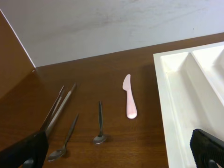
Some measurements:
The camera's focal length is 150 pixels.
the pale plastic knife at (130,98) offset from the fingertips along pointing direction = 233 mm
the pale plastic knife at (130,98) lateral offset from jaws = Right by 24 mm
